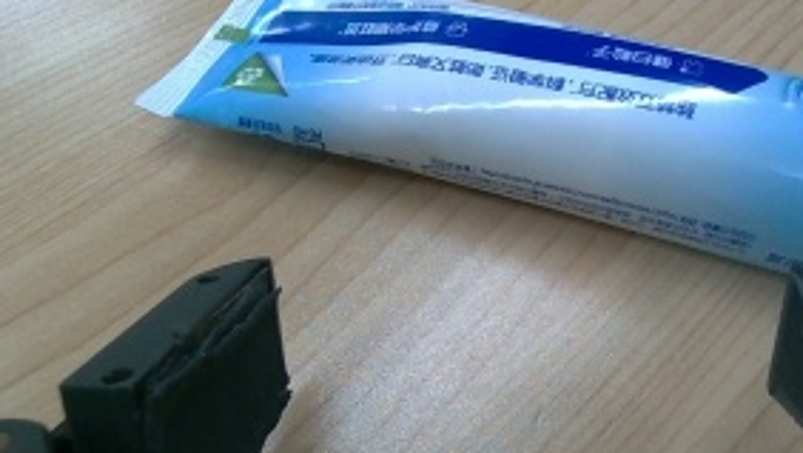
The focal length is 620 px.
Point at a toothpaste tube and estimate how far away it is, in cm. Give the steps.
Pixel: (773, 166)
Edges: (612, 224), (652, 46)
Apparent span = √((652 − 612)² + (224 − 46)²) = 182 px
Actual span ≈ 3.5 cm
Distance from the camera = focal length × actual span ÷ apparent span = 620 × 3.5 ÷ 182 = 11.9 cm
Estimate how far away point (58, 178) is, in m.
0.13
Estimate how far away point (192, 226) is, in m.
0.13
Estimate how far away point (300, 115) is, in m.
0.12
